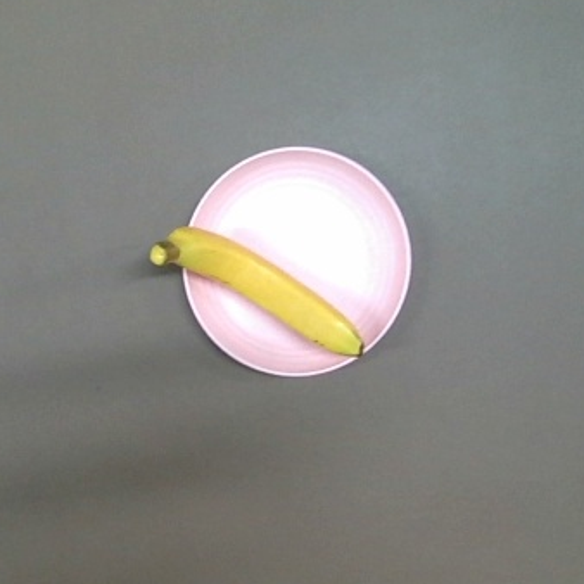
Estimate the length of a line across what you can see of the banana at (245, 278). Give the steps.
True span ≈ 17.7 cm
Edges: (165, 239), (358, 333)
Apparent span = √((358 − 165)² + (333 − 239)²) = 215 px
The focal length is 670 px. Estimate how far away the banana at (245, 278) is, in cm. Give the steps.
Depth = focal length × true span ÷ apparent span = 670 × 17.7 ÷ 215 = 55.2 cm
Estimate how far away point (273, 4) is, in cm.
56.0
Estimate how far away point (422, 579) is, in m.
0.656
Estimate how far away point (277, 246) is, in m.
0.589
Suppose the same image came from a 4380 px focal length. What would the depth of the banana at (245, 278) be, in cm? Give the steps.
Depth = focal length × true span ÷ apparent span = 4380 × 17.7 ÷ 215 = 360.6 cm
